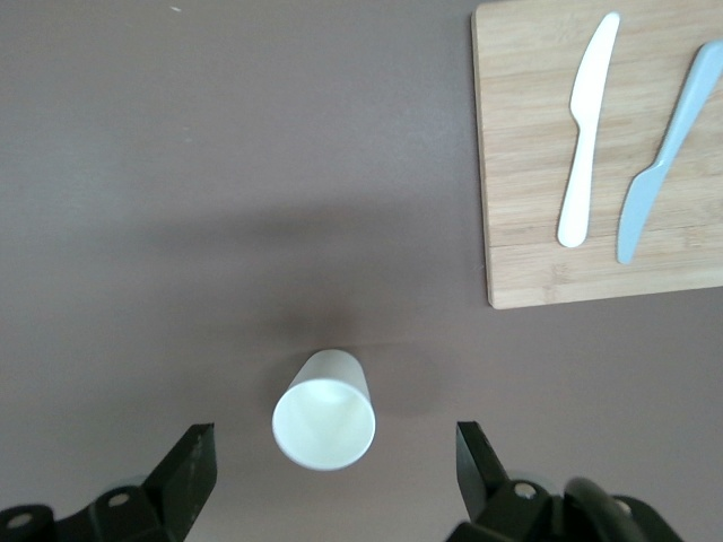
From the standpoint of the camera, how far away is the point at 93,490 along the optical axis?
441 mm

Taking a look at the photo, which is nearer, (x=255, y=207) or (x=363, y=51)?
(x=363, y=51)

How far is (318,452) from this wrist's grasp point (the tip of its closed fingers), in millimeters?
202

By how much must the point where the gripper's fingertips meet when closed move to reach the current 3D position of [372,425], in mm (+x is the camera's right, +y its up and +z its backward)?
(17, -56, -168)

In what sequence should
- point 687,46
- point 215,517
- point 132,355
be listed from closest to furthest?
point 687,46, point 132,355, point 215,517

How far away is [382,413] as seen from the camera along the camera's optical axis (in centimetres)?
41.7

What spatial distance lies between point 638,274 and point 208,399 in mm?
401

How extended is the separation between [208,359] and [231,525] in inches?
7.32

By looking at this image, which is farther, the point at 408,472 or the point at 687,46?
the point at 408,472

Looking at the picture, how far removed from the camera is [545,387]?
1.337 ft

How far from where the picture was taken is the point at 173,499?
0.118 m

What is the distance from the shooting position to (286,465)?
43.2 cm

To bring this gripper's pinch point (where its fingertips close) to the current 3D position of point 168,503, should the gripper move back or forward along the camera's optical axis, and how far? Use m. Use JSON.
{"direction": "back", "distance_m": 0.048}

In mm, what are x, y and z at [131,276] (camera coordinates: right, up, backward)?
(-208, -3, -388)

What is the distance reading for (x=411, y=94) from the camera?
1.148 ft

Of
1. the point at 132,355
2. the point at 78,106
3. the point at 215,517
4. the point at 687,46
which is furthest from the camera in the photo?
the point at 215,517

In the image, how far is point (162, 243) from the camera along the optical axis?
38.1cm

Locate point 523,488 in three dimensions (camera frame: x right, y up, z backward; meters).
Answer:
(0.039, -0.052, -0.105)

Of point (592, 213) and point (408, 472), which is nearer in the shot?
point (592, 213)

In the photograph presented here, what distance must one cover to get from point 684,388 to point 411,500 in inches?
11.06

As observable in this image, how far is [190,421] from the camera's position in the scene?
1.383 ft

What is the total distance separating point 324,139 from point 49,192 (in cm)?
24.2

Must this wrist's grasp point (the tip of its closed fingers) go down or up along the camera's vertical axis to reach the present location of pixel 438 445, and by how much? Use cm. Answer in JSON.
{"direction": "down", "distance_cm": 10.8}

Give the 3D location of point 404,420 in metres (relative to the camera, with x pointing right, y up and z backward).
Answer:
(0.039, -0.142, -0.418)

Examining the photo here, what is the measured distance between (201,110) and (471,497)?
344 millimetres

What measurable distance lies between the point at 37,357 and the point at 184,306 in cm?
15.4

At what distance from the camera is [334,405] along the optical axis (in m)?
0.401
